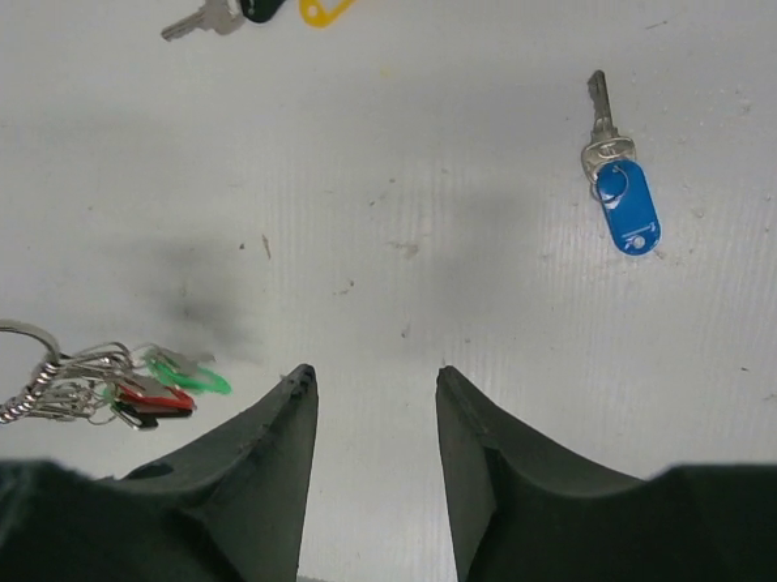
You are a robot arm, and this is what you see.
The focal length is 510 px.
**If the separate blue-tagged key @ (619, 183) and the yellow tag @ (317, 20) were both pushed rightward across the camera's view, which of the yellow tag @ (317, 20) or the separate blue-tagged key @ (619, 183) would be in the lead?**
the separate blue-tagged key

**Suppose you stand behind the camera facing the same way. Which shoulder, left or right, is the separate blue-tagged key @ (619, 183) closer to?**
right

